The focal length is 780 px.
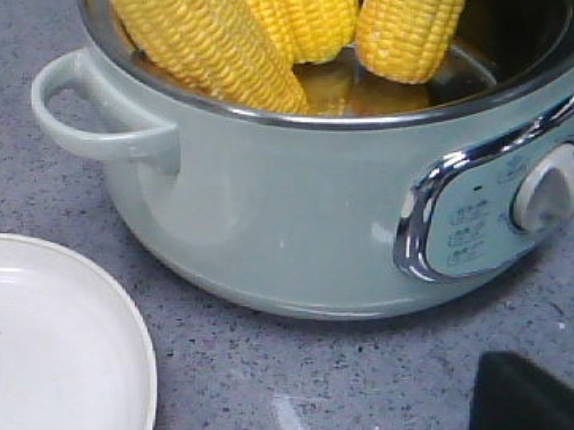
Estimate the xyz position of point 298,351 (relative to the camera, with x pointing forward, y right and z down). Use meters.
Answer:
(0.377, 0.006, 0.065)

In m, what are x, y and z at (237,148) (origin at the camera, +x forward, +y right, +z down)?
(0.298, -0.019, -0.025)

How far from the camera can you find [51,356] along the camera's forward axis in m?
0.365

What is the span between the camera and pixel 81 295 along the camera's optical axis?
37.7cm

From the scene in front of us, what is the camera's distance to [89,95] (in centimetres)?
33.8

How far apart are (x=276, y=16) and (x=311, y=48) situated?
36 mm

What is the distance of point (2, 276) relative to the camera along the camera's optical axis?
1.275 ft

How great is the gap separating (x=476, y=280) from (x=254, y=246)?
0.331 feet

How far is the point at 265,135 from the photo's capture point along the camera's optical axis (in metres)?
0.291

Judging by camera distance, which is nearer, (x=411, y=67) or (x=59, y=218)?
(x=411, y=67)

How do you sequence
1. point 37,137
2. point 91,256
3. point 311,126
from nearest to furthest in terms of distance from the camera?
point 311,126 < point 91,256 < point 37,137

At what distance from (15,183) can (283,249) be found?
210 mm

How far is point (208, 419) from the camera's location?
1.155 ft

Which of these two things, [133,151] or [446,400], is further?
[446,400]

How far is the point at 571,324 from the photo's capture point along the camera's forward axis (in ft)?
1.279

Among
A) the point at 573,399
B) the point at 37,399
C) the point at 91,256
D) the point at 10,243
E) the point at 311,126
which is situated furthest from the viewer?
the point at 91,256

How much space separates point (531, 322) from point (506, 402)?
29.6 cm

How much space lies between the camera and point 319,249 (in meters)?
0.325

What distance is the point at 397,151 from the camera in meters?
0.292

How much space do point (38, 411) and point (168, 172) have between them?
0.411 feet

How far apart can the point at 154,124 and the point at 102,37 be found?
1.95 inches

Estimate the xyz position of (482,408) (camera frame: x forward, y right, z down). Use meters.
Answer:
(0.119, 0.029, 0.028)

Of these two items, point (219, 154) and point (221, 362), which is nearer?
point (219, 154)
